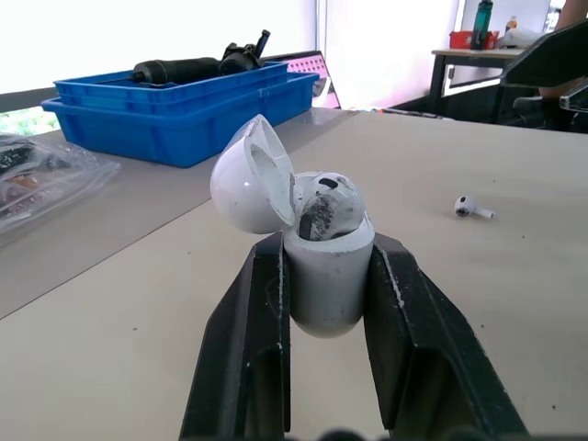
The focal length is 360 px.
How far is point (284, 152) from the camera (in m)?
0.091
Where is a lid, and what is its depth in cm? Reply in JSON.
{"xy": [252, 179], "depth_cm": 6.7}
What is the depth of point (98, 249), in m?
0.258
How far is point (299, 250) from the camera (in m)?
0.072
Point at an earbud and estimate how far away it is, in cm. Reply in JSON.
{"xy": [332, 211], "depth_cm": 7.3}
